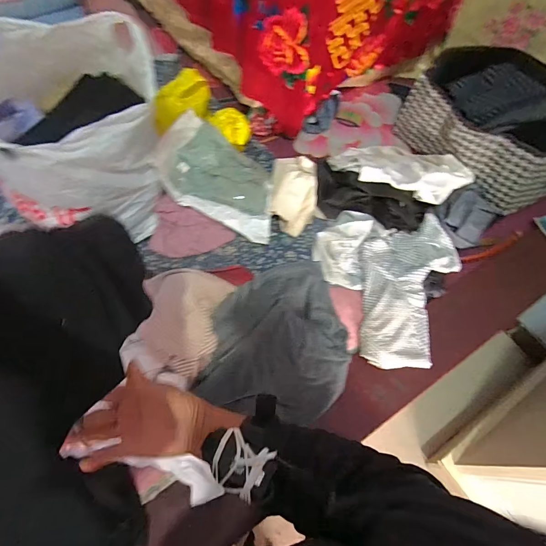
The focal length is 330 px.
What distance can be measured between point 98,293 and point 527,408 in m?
1.921

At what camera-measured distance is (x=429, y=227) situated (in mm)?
787

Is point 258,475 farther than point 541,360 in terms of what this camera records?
No

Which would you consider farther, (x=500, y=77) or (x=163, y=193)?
(x=500, y=77)

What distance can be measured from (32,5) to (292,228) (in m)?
1.131

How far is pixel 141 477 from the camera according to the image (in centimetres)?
53.0

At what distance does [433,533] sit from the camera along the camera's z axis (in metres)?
0.222

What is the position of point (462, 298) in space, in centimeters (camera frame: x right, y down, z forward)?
(38.9, 5.3, 68.6)

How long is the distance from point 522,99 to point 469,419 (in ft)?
3.595

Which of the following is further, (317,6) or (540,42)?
(540,42)

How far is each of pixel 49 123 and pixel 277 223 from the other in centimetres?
48.8

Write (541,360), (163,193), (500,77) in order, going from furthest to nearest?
(541,360), (500,77), (163,193)

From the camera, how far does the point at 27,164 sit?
46.3cm

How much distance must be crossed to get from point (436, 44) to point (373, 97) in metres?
0.268

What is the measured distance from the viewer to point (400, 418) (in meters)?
1.285

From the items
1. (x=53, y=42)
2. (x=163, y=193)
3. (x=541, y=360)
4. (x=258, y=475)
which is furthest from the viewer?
(x=541, y=360)

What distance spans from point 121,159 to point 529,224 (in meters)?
0.941

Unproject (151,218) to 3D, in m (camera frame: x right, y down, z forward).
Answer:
(-0.269, -0.121, 0.742)

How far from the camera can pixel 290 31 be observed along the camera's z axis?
78.7cm

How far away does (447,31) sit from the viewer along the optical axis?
3.494ft

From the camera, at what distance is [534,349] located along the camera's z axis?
137.5 centimetres

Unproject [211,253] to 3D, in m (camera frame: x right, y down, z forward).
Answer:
(-0.138, -0.044, 0.745)

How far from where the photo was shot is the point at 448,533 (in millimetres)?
217
